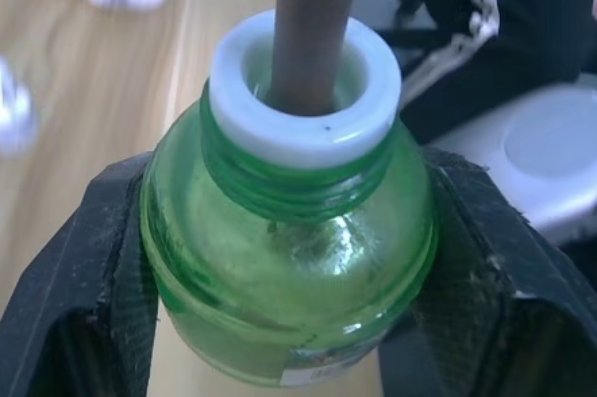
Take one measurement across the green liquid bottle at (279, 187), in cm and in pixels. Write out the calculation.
True size ≈ 4.8 cm
Opposite edges: (235, 29), (331, 375)
Size in the image = √((331 − 235)² + (375 − 29)²) = 359 px
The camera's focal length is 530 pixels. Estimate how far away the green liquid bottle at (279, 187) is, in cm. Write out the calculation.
Distance from the camera = focal length × true size / size in the image = 530 × 4.8 / 359 = 7.1 cm
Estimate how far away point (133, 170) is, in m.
0.08
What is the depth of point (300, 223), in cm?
6.5
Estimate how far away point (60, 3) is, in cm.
32.3
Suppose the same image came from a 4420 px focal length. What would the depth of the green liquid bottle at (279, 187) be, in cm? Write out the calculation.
Distance from the camera = focal length × true size / size in the image = 4420 × 4.8 / 359 = 59.1 cm
